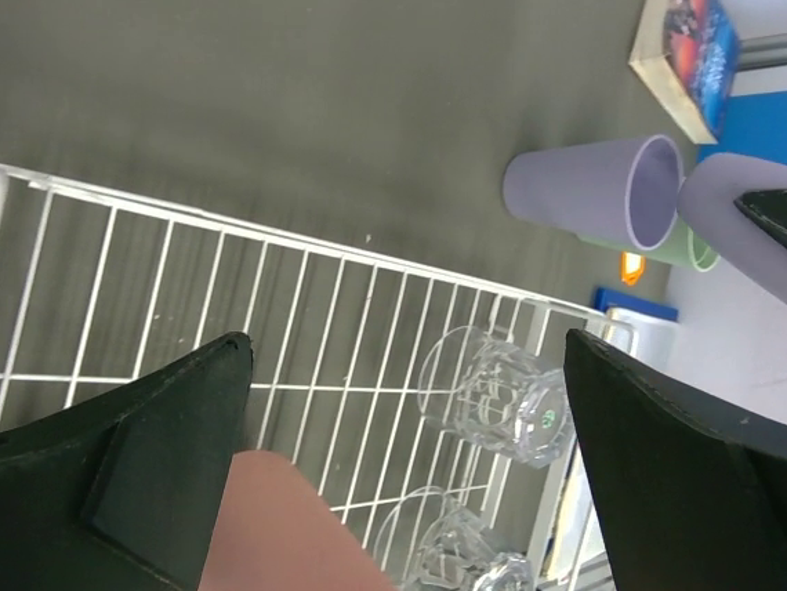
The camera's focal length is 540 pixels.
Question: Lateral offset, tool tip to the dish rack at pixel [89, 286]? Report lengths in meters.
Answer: 0.17 m left

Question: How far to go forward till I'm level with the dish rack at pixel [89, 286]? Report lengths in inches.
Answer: 4 in

